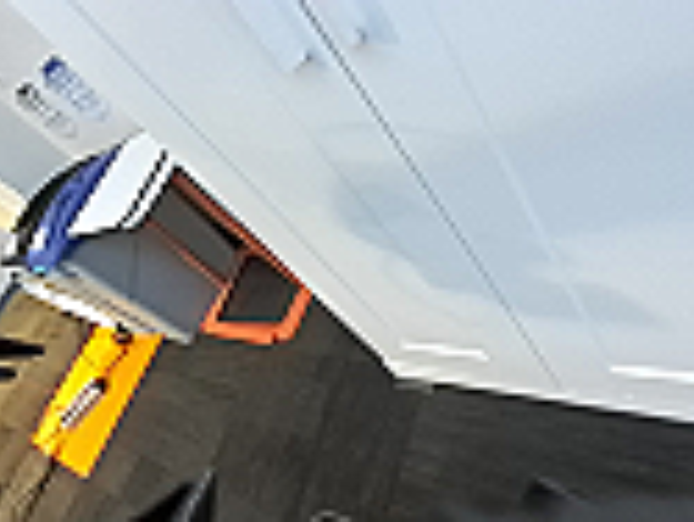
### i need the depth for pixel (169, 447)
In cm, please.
154.4 centimeters

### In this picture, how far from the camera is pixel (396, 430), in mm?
1188 millimeters

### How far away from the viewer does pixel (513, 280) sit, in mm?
755 millimeters

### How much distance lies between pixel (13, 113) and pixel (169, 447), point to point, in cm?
131.7 centimeters

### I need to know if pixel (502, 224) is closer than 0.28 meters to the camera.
No

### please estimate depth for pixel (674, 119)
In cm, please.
45.0 centimeters

